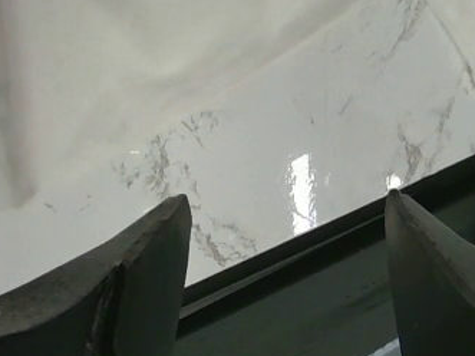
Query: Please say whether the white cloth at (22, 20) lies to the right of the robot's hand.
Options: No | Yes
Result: No
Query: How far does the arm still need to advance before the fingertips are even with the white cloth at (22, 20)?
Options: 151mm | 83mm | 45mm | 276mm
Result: 83mm
